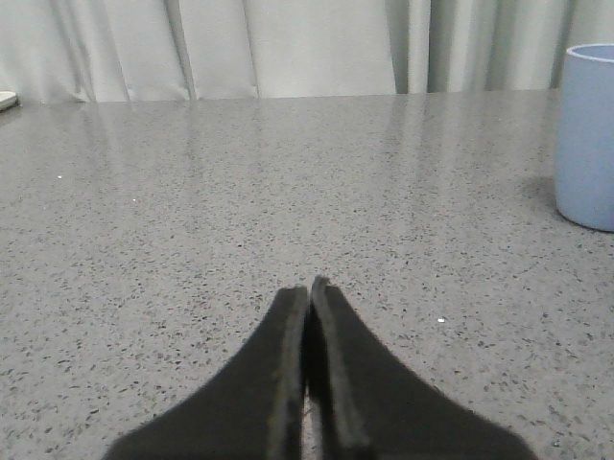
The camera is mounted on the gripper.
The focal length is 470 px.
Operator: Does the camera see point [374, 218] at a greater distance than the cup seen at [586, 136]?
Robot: Yes
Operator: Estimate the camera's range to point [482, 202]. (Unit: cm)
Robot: 34.2 cm
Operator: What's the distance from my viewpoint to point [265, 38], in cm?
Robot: 64.8 cm
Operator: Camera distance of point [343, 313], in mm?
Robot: 100 mm
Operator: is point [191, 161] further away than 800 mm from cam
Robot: No
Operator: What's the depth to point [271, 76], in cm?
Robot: 66.6 cm
